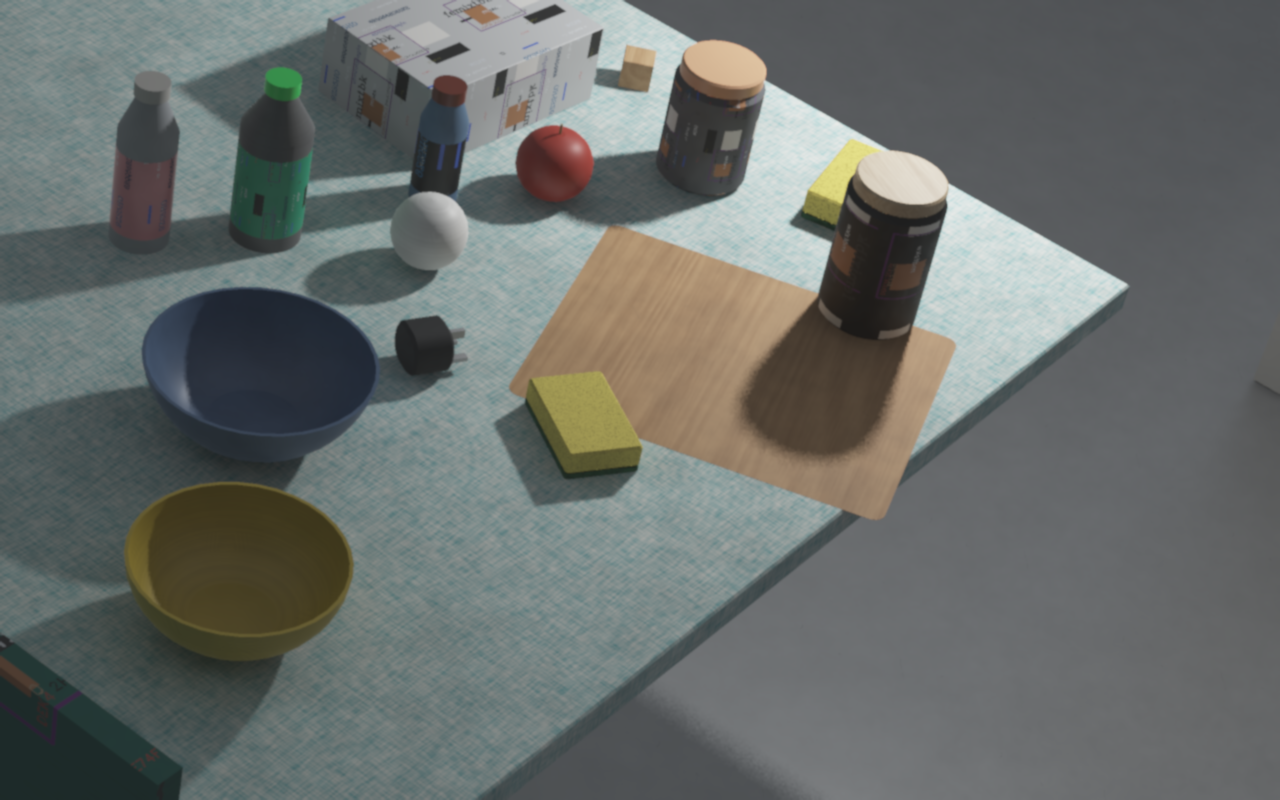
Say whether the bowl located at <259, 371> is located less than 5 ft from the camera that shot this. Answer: no
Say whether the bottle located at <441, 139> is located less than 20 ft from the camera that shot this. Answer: yes
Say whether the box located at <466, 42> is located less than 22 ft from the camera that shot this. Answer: yes
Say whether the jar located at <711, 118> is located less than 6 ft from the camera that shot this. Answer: no
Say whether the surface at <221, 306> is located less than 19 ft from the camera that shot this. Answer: yes
